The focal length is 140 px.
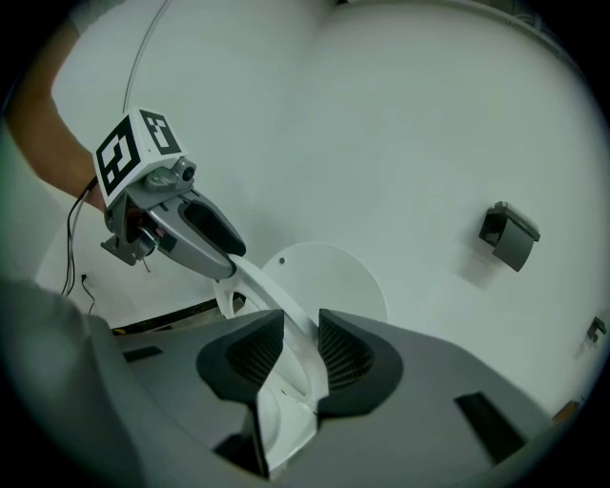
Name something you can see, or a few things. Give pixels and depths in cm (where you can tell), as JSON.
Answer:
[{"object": "round lid", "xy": [334, 277], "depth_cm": 29.1}, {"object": "small dark fitting", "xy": [510, 235]}]

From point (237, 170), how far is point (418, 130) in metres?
0.816

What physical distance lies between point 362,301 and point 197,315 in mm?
1021

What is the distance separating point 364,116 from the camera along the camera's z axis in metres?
0.439

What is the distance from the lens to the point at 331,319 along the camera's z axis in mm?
93

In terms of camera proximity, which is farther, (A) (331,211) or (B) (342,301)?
(A) (331,211)

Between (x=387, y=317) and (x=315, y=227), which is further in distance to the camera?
(x=315, y=227)

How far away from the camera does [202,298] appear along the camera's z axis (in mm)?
782

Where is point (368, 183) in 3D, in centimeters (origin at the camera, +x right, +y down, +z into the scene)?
(23.5, -21.1, 47.8)

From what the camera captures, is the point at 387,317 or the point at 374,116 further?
the point at 374,116

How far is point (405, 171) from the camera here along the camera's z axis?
1.300ft

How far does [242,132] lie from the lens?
0.586 m

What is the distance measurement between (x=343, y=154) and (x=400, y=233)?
37.4 cm

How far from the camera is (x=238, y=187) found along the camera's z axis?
0.726 m

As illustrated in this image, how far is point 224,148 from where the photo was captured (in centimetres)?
56.4

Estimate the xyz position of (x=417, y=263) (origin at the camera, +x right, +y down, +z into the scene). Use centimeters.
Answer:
(38.2, 7.4, 40.5)

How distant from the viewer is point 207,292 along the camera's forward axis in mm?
798

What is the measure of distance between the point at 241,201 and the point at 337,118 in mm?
655
